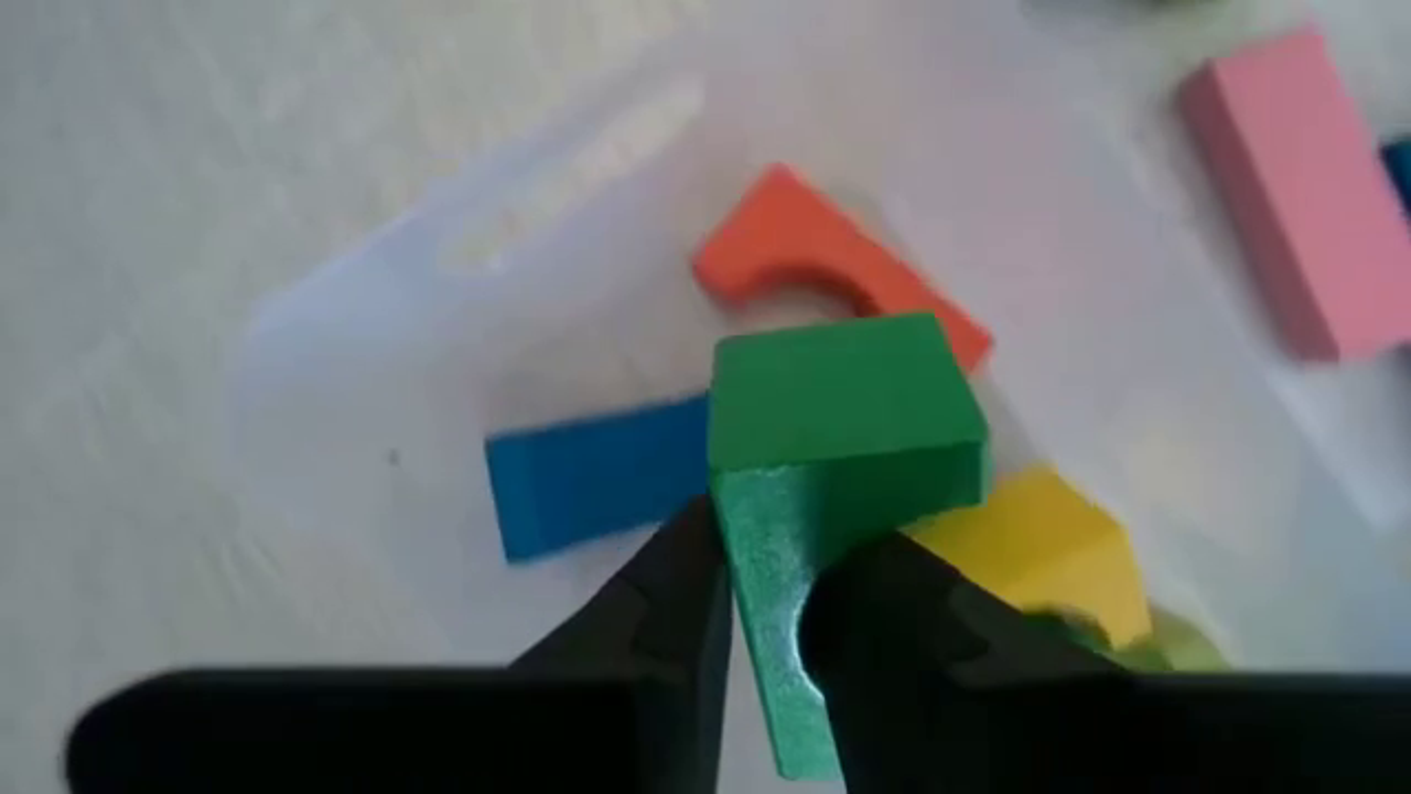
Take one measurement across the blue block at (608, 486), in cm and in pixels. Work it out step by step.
Actual size ~ 2.7 cm
Opposite edges: (595, 417), (617, 532)
Size in pixels = sqrt((617 - 595)**2 + (532 - 417)**2) = 117 px
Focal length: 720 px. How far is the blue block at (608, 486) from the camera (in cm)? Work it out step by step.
Depth = focal length * actual size / size in pixels = 720 * 2.7 / 117 = 16.6 cm
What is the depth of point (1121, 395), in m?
0.179
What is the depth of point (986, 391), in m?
0.182
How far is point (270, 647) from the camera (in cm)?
20.2
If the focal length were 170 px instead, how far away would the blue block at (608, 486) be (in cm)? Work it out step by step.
Depth = focal length * actual size / size in pixels = 170 * 2.7 / 117 = 3.9 cm
